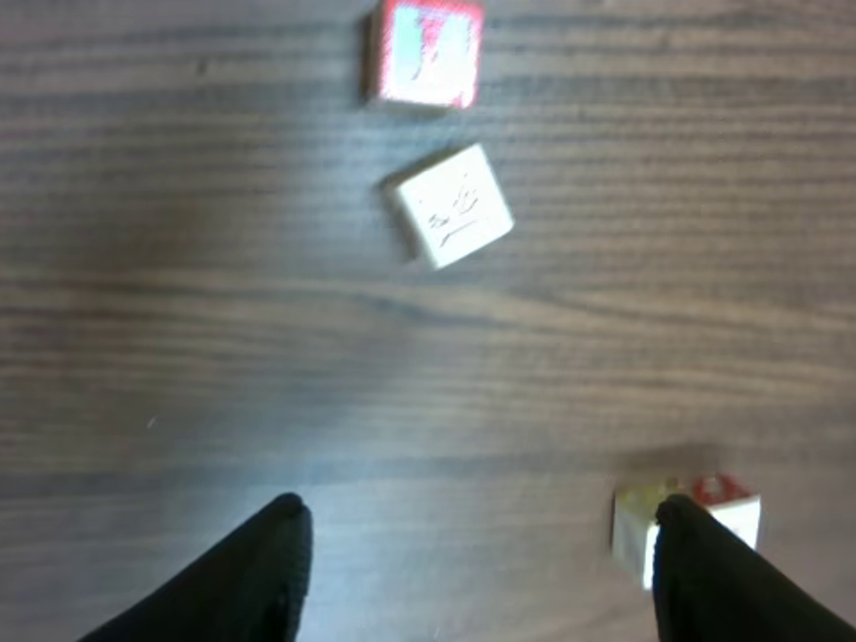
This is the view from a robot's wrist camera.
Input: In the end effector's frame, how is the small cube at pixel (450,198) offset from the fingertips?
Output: 0.3 in left; 1.0 in up; 4.4 in forward
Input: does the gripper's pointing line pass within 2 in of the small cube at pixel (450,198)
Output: yes
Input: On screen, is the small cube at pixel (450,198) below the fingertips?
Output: no
